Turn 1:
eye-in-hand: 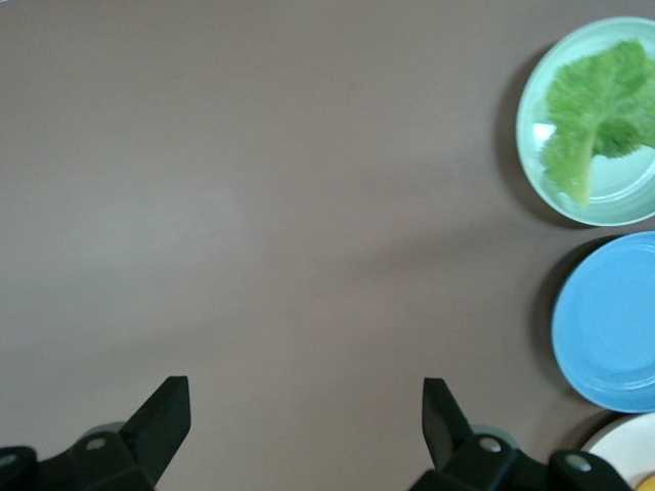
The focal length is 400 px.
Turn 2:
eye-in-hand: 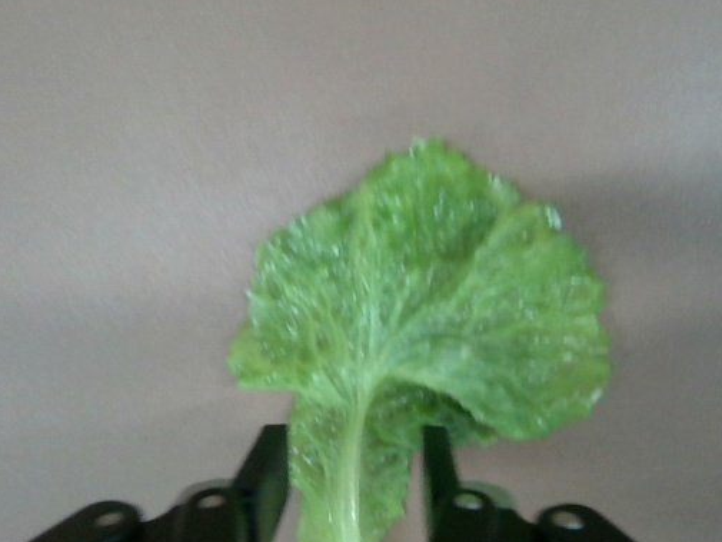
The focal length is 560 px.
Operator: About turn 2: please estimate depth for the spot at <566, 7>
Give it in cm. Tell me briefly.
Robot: Close to 18.8 cm.
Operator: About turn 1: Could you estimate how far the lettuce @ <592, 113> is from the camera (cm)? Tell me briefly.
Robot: Estimated at 39.4 cm.
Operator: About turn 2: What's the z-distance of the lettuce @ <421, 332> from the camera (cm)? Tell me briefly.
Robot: Its depth is about 18.8 cm.
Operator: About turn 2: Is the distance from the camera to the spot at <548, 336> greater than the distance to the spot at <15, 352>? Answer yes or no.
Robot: no
